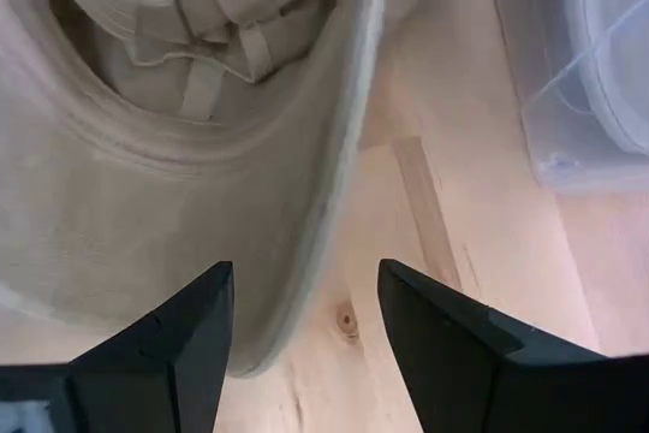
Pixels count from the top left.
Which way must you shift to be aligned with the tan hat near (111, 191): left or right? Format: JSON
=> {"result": "left"}
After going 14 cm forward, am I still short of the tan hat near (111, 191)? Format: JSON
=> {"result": false}
